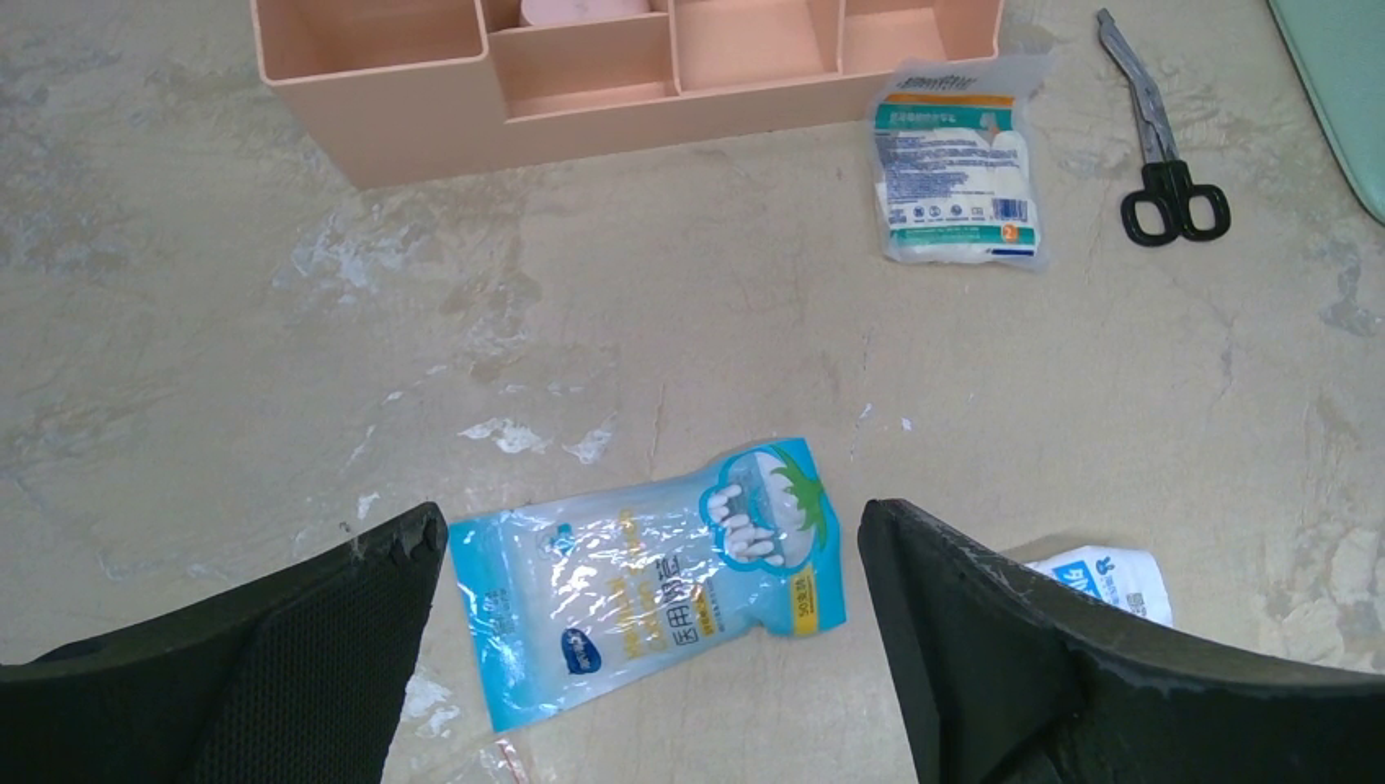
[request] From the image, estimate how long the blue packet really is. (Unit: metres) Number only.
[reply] 0.173
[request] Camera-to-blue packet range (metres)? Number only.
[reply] 0.314
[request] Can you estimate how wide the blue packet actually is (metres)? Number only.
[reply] 0.081
